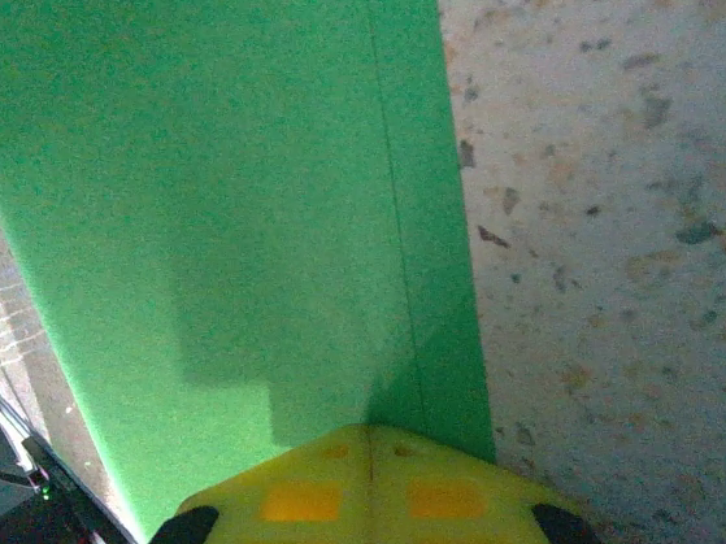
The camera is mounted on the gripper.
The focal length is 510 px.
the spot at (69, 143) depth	3.5 inches.
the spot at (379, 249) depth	2.7 inches.
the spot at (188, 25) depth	2.8 inches.
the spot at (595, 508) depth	2.6 inches.
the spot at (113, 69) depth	3.2 inches.
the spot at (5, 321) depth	12.5 inches.
